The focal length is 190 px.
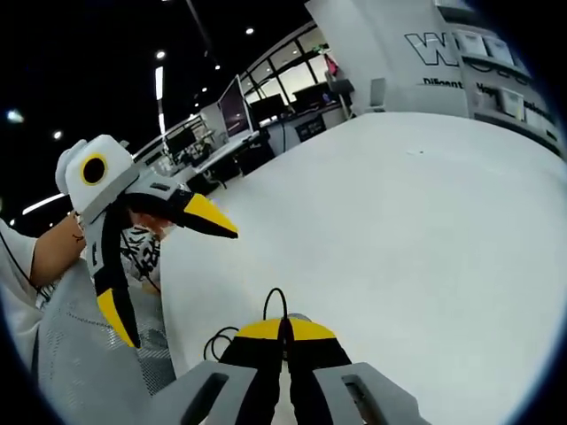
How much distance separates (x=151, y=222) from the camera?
0.183 meters

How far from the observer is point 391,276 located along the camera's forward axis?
16.1cm

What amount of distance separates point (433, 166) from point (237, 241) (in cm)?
39.8

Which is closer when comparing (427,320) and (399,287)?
(427,320)

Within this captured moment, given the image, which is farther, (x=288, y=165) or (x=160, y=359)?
(x=288, y=165)

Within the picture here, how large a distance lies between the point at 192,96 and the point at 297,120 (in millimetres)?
3223

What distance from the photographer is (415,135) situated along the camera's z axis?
16.09 inches

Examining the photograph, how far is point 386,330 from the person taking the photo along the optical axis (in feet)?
0.404

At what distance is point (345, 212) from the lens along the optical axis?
0.266 m

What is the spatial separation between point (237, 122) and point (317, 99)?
212.9 centimetres

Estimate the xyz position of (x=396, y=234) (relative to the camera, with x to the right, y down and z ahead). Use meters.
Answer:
(0.133, 0.011, 0.198)

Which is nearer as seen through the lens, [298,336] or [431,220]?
[298,336]

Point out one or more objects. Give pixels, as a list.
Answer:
- black ring (275, 299)

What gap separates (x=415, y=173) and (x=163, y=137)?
538.7cm

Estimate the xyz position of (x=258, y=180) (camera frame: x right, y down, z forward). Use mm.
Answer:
(-80, -132, 532)

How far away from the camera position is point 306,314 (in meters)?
0.167

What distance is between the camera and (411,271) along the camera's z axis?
0.154 m

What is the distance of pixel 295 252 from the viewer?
242mm
